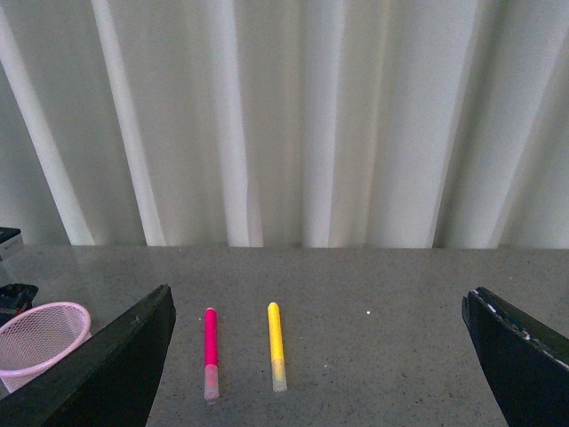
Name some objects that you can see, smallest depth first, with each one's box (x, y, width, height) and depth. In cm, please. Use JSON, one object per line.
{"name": "pink plastic basket", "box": [0, 302, 91, 91], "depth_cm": 38.0}
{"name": "pink marker", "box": [204, 308, 15, 94], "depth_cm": 40.7}
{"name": "yellow marker", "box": [268, 302, 19, 90], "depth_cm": 44.6}

